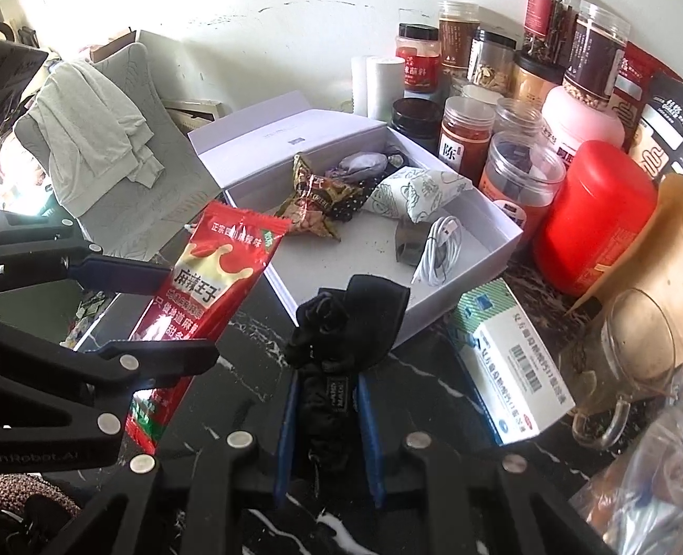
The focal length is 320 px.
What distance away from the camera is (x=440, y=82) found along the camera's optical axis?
385 millimetres

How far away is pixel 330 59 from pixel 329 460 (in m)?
0.65

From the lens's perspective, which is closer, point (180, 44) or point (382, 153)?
point (382, 153)

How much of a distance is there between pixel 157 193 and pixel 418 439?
1017 mm

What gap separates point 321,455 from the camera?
94mm

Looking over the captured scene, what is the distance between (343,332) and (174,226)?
875 mm

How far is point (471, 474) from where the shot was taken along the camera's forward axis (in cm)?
6.2

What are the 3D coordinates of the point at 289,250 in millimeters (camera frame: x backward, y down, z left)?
(-346, -29, 57)

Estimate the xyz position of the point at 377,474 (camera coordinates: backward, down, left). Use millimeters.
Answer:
(-65, 46, -9)

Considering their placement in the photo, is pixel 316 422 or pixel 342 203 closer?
pixel 316 422

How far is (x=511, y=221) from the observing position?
29.0 cm

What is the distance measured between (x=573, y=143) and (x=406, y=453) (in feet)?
1.17

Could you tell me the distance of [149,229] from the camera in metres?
0.82

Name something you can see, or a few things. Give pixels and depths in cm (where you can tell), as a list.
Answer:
- white cable (439, 250)
- medicine carton (507, 360): 20.6 cm
- black cloth pouch (339, 334): 11.7 cm
- box (496, 240)
- glass mug (638, 350)
- plastic bag (654, 497)

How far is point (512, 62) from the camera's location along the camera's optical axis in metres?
0.31

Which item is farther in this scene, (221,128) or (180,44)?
(180,44)

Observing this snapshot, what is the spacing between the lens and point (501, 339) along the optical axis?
215 millimetres

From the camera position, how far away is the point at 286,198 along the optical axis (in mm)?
365
